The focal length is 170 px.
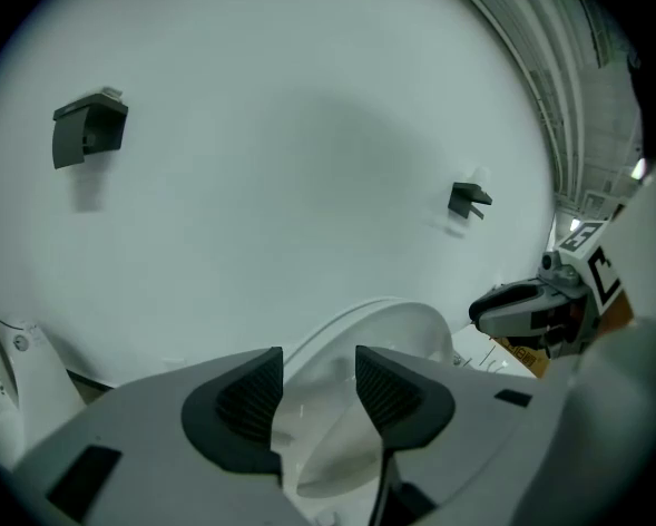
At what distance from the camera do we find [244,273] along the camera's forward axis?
37.8 centimetres

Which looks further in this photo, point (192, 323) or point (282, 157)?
point (192, 323)

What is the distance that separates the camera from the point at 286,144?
30.5cm

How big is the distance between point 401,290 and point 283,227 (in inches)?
18.40

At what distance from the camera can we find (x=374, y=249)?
18.93 inches

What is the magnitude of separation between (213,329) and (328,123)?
60.3 cm

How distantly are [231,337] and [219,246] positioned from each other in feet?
0.903

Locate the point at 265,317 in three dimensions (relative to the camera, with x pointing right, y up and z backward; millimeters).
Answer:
(-173, -152, -440)

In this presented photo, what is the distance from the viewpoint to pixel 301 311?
0.474m

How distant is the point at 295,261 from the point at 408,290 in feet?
1.454

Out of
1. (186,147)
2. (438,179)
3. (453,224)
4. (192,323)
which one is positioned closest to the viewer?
(186,147)

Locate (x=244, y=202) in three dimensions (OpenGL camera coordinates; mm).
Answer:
(-175, 129, -321)

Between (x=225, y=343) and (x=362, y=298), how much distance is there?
45.3cm

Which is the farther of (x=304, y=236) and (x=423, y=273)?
(x=423, y=273)

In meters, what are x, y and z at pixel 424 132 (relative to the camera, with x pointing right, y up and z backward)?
(0.290, 0.386, -0.389)

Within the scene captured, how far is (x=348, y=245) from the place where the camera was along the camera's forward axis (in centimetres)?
44.6

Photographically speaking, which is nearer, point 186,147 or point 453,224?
point 186,147

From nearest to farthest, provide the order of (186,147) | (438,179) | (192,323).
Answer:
(186,147), (192,323), (438,179)

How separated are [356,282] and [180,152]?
21.55 inches

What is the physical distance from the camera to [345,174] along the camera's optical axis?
14.61 inches

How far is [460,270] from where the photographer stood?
70.0cm

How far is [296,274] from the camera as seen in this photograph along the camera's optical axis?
0.427 m

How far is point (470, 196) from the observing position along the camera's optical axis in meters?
0.499
